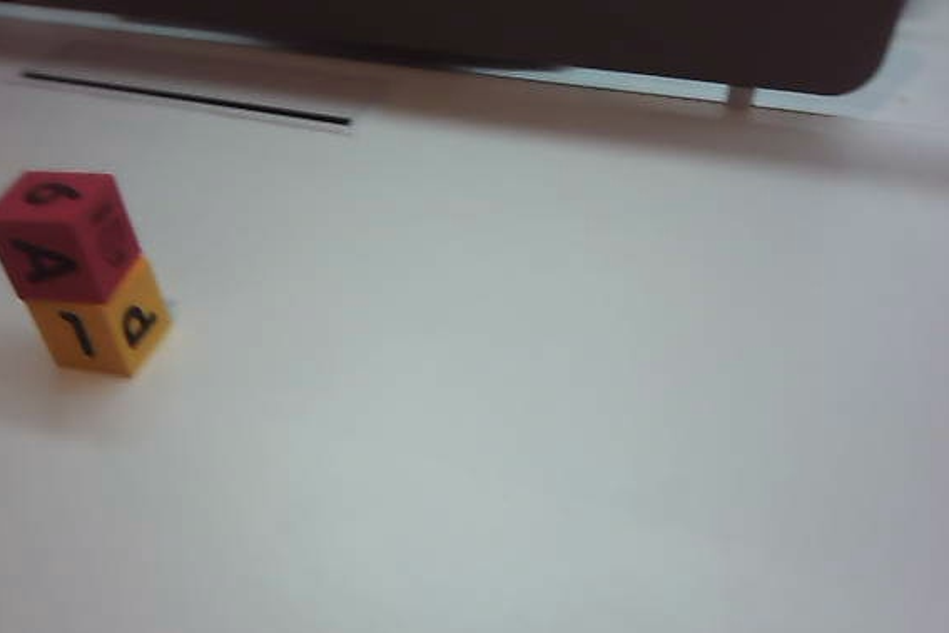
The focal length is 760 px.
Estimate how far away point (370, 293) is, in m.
0.500
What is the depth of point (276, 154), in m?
0.644
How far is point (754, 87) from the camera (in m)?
0.668
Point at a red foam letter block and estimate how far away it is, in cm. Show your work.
Position in the image: (60, 232)
Edge pixels: (60, 172), (60, 299)
Apparent span = 299 - 172 = 127 px
True span ≈ 6.8 cm
Distance from the camera = focal length · true span / apparent span = 760 · 6.8 / 127 = 40.7 cm
